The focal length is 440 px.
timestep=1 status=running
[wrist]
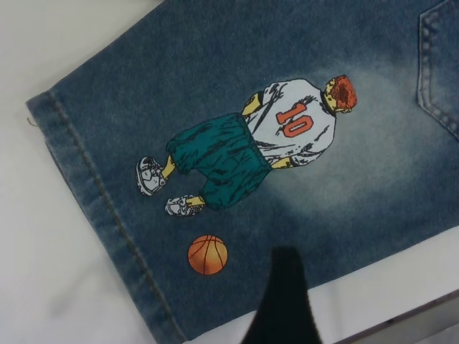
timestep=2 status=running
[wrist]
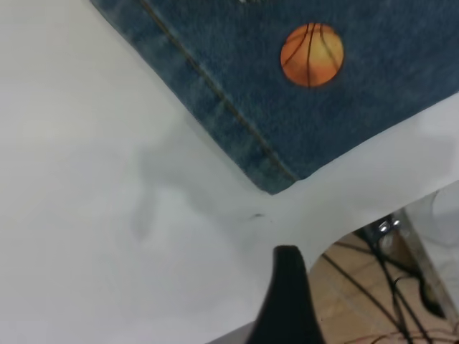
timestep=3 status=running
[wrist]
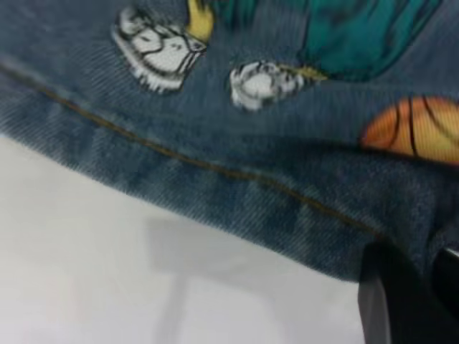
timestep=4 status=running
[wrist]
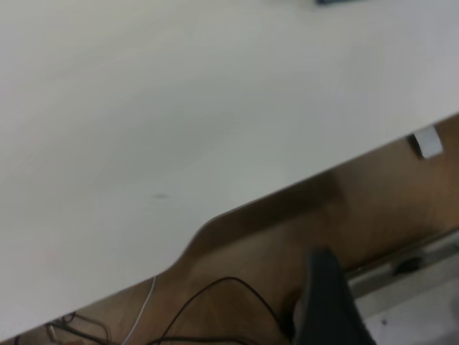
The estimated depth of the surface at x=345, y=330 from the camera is 0.085 meters.
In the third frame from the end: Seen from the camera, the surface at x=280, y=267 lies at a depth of 0.111 meters.
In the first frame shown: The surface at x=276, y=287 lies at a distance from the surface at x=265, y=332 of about 0.021 meters.
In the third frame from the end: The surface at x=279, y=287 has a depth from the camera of 0.101 meters.
